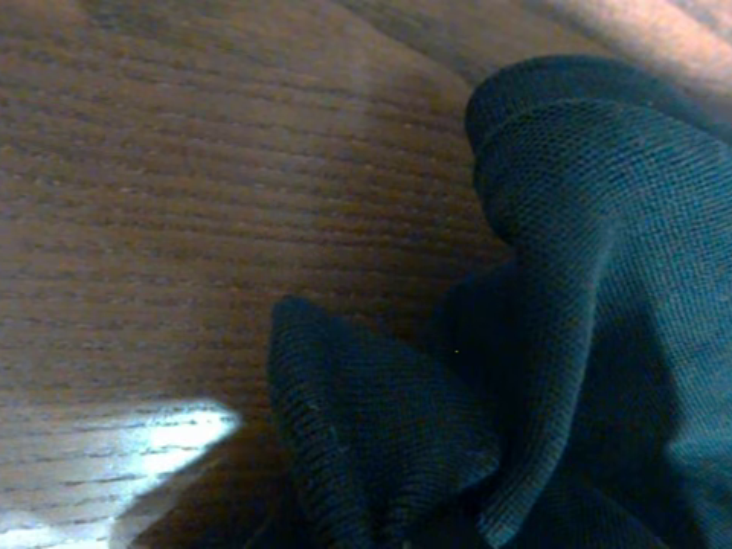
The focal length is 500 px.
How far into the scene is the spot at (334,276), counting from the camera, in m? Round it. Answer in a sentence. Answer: The spot at (334,276) sits about 0.10 m away.
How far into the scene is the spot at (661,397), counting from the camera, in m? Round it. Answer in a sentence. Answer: The spot at (661,397) sits about 0.12 m away.
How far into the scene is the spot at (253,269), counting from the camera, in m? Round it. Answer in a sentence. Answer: The spot at (253,269) sits about 0.09 m away.
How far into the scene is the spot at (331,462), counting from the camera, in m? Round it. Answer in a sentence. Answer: The spot at (331,462) sits about 0.07 m away.
